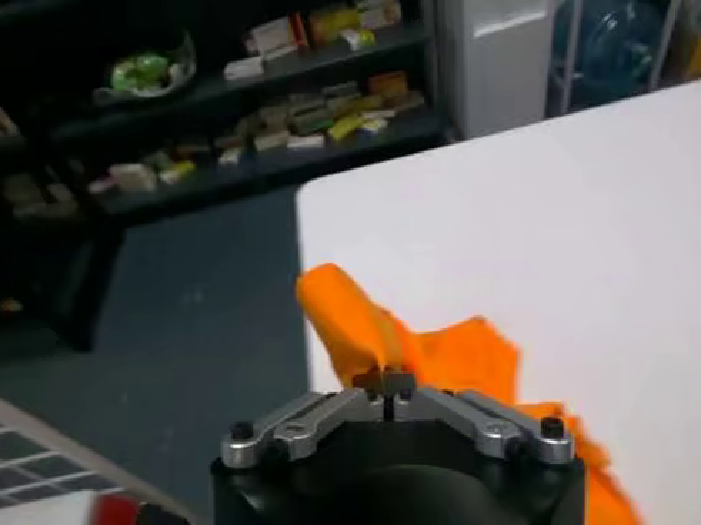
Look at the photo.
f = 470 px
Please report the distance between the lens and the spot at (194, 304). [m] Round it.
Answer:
I'd say 1.57 m.
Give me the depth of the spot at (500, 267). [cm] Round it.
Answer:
Its depth is about 46 cm.
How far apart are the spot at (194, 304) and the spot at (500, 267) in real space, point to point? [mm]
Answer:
About 1307 mm apart.
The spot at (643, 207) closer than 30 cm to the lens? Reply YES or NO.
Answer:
NO
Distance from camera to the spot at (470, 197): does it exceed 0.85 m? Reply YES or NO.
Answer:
NO
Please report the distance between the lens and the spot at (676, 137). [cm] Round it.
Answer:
Around 52 cm.
